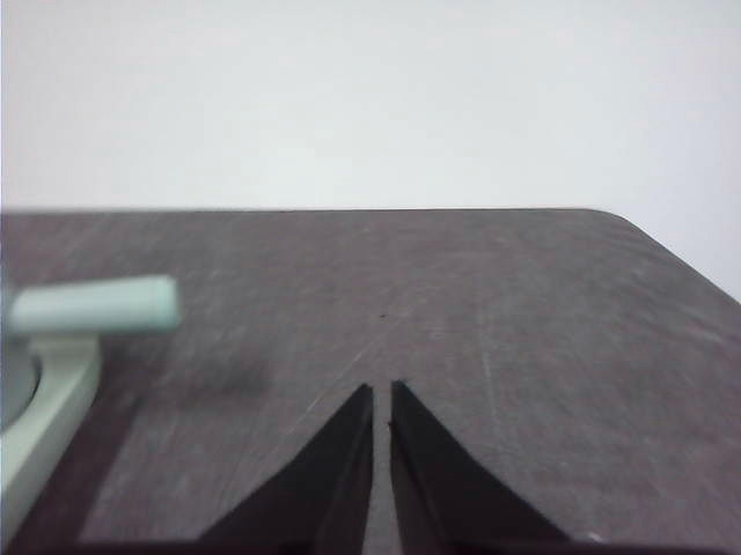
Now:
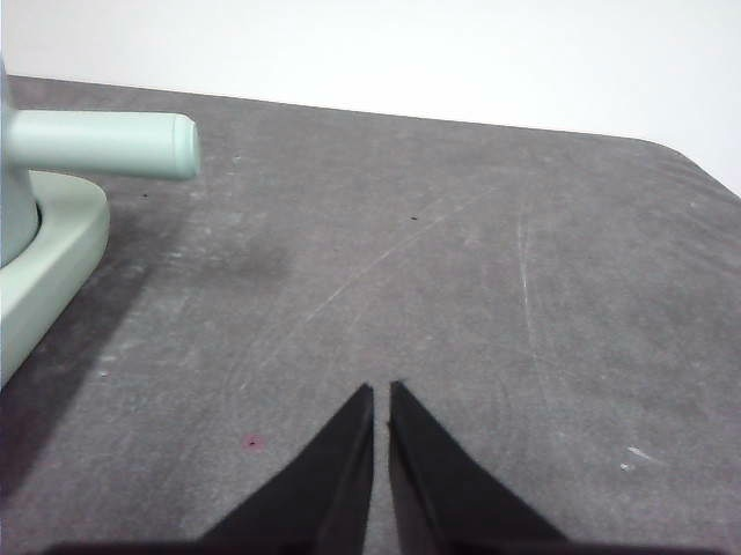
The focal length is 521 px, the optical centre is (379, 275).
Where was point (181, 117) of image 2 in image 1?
[161, 279]
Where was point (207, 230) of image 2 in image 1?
[191, 351]
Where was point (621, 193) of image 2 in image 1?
[571, 269]
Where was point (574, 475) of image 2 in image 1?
out of view
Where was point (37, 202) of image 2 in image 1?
[35, 358]
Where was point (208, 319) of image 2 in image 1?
[197, 445]
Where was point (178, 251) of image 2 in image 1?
[165, 376]
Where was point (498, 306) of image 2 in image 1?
[464, 400]
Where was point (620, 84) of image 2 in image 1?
[560, 165]
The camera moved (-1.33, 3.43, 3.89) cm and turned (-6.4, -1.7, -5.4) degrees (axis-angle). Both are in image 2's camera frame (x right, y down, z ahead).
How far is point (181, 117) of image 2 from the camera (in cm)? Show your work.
In image 1: (161, 279)
Lens distortion: small
Corrected for the turn = (161, 279) rotated by (6.4, 1.7, 5.4) degrees = (181, 201)
Parallax in y = 201 − 117 = 84 px
Pixels from centre = 201 − 275 = -74 px
Depth = (focal length × move down − pixels from centre × move ahead) ÷ parallax = (521 × 3.43 − (-74) × 3.89) ÷ 84 = (1787.03 − (-287.86)) ÷ 84 = 2074.89 ÷ 84 = 24.7 cm
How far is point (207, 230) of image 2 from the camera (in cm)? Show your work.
In image 1: (191, 351)
Lens distortion: small
Corrected for the turn = (191, 351) rotated by (6.4, 1.7, 5.4) degrees = (206, 275)
Parallax in y = 275 − 230 = 45 px
Pixels from centre = 275 − 275 = 0 px
Depth = (focal length × move down − pixels from centre × move ahead) ÷ parallax = (521 × 3.43 − 0 × 3.89) ÷ 45 = (1787.03 − 0) ÷ 45 = 1787.03 ÷ 45 = 39.7 cm
